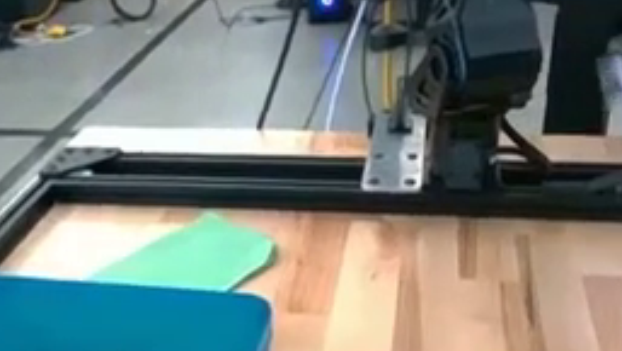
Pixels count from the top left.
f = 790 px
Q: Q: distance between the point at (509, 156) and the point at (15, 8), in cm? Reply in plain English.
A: The distance separating the point at (509, 156) and the point at (15, 8) is roughly 411.1 cm.
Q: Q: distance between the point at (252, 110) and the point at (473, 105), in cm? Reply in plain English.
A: The distance separating the point at (252, 110) and the point at (473, 105) is roughly 268.7 cm.
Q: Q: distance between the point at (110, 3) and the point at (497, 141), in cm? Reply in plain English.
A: The distance separating the point at (110, 3) and the point at (497, 141) is roughly 447.3 cm.
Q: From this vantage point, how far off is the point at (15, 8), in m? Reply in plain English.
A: From the viewpoint of this photo, the point at (15, 8) is 4.296 m away.
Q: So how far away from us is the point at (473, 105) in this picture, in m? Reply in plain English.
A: Relative to the camera, the point at (473, 105) sits at a depth of 0.633 m.
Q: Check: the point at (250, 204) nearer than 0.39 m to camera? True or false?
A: False
